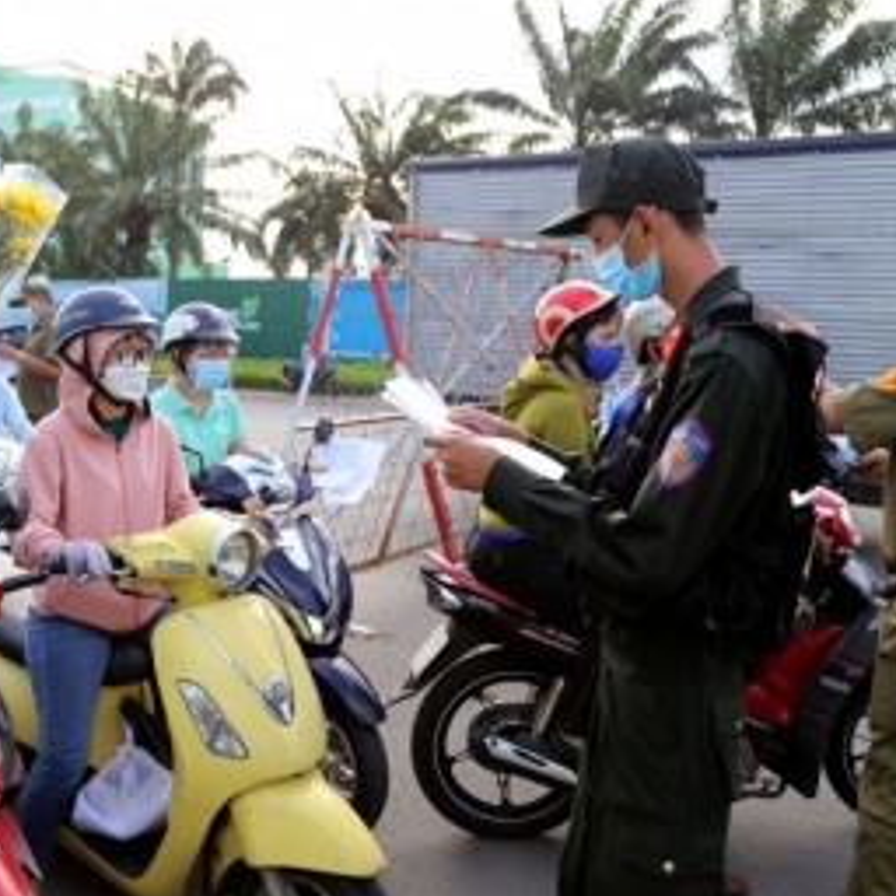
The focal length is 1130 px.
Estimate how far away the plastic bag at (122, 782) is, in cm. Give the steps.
Edge pixels: (133, 733), (73, 825)
Physical size ≈ 29.5 cm
Apparent size = √((133 - 73)² + (825 - 733)²) = 110 px
Distance from the camera = focal length · physical size / apparent size = 1130 · 29.5 / 110 = 303.0 cm
